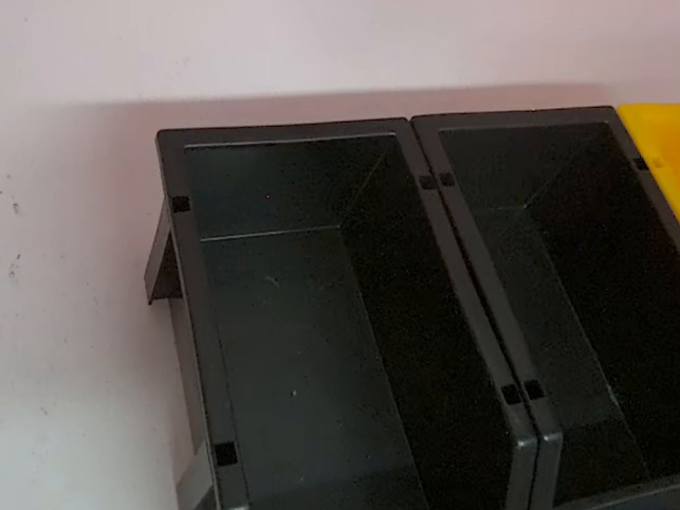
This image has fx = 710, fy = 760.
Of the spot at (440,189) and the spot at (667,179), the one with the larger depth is the spot at (667,179).
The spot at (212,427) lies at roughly 240 millimetres from the camera.
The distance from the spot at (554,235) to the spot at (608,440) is 102 millimetres.
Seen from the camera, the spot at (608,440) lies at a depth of 387 millimetres.
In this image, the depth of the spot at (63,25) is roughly 391 millimetres.
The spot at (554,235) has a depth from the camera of 419 millimetres.
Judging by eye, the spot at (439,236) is 308 millimetres from the camera.
